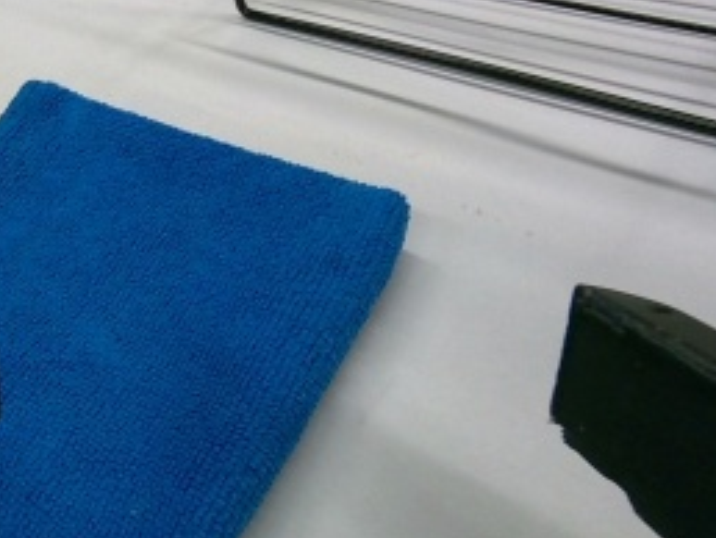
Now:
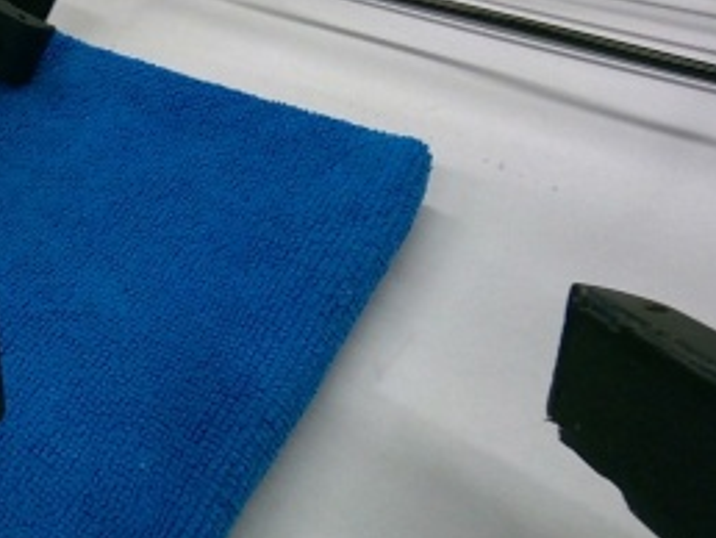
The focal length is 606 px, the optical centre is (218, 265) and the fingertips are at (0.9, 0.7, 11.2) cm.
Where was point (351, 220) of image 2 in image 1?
[332, 270]
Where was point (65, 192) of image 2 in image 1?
[61, 243]
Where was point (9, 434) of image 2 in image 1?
[7, 482]
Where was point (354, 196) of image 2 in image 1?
[335, 247]
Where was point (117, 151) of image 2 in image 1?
[112, 201]
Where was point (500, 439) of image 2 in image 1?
[483, 471]
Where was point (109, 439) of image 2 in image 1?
[102, 486]
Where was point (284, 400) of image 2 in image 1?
[268, 447]
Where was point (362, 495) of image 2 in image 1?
[347, 537]
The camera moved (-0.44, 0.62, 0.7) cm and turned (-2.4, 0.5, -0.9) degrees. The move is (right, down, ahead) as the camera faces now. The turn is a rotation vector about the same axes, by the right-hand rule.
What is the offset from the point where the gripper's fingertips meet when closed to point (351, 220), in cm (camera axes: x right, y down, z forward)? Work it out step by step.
Match in image 1: (332, 270)
Lens distortion: small
Without the rotation = (332, 270) rotated by (2.4, -0.5, 0.9) degrees = (327, 246)
Parallax in y = 246 - 220 = 26 px
Pixels from centre = 246 - 265 = -19 px
Depth = (focal length * move down - pixels from centre * move ahead) / parallax = (606 * 0.62 - (-19) * 0.7) / 26 = (375.72 - (-13.3)) / 26 = 389.02 / 26 = 15.0 cm
Right of the camera = (x - centre x) * depth / focal length = (351 - 218) * 15.0 / 606 = 3.3 cm
Down from the camera = (y - centre y) * depth / focal length = (220 - 265) * 15.0 / 606 = -1.1 cm
Offset = (right, down, depth) - fingertips = (3.3, -1.1, 15.0) - (0.9, 0.7, 11.2) = (2.4, -1.8, 3.8) cm
Between the fingers? no
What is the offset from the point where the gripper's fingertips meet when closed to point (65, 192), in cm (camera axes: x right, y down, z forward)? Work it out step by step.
Match in image 1: (61, 243)
Lens distortion: small
Without the rotation = (61, 243) rotated by (2.4, -0.5, 0.9) degrees = (56, 215)
Parallax in y = 215 - 192 = 23 px
Pixels from centre = 215 - 265 = -50 px
Depth = (focal length * move down - pixels from centre * move ahead) / parallax = (606 * 0.62 - (-50) * 0.7) / 23 = (375.72 - (-35)) / 23 = 410.72 / 23 = 17.9 cm
Right of the camera = (x - centre x) * depth / focal length = (65 - 218) * 17.9 / 606 = -4.5 cm
Down from the camera = (y - centre y) * depth / focal length = (192 - 265) * 17.9 / 606 = -2.2 cm
Offset = (right, down, depth) - fingertips = (-4.5, -2.2, 17.9) - (0.9, 0.7, 11.2) = (-5.4, -2.9, 6.7) cm
Between the fingers? no
